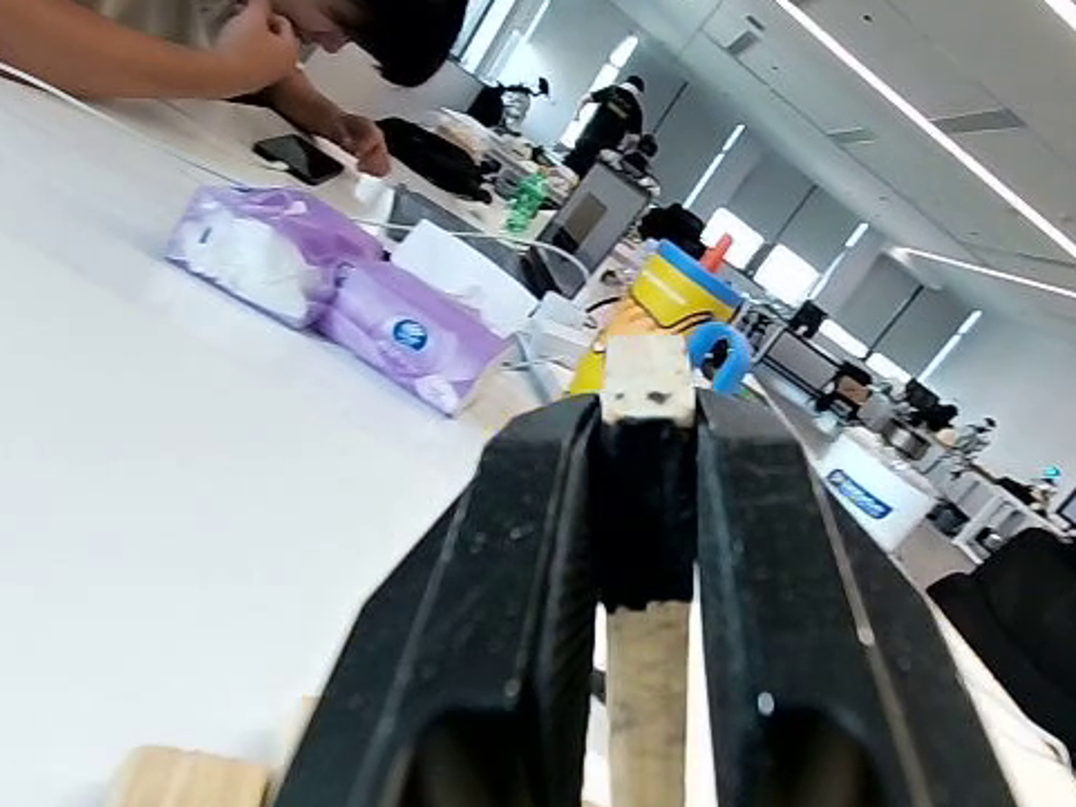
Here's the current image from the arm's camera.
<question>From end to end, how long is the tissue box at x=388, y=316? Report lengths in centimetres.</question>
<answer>12.1 centimeters</answer>
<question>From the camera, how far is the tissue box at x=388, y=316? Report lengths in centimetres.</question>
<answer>49.2 centimeters</answer>
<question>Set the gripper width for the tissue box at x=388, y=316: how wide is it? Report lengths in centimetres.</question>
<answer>7.3 centimeters</answer>
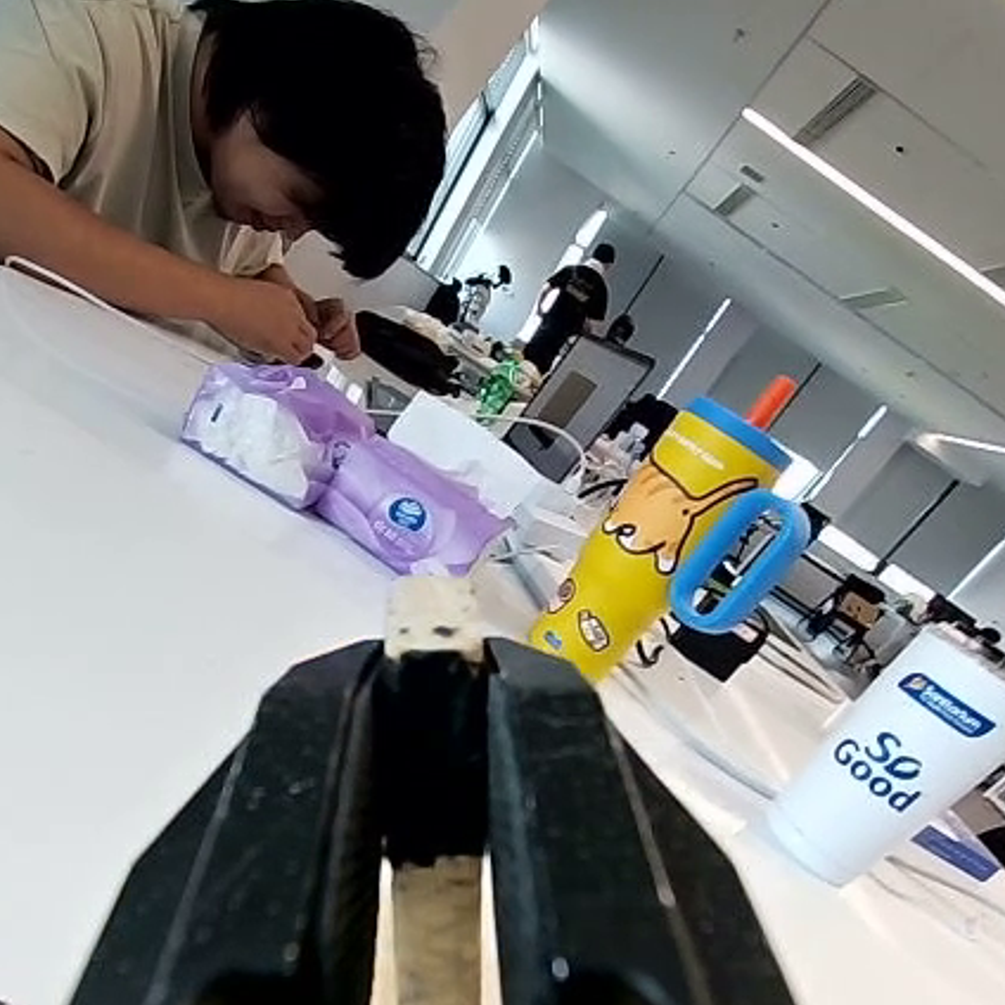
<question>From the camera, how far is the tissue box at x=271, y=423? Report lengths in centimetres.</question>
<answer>46.7 centimeters</answer>
